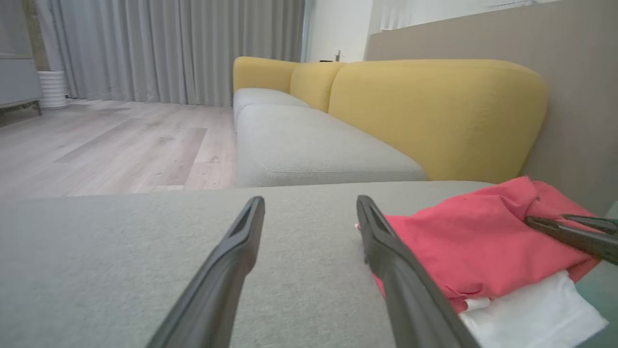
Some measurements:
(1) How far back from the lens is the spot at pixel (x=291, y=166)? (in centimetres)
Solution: 61.4
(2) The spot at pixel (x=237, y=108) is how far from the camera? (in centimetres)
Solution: 174.3
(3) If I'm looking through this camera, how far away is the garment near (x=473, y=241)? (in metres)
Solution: 0.229
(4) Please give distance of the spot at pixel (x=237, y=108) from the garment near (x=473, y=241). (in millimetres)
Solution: 1774
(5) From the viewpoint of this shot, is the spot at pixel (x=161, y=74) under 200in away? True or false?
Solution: True.
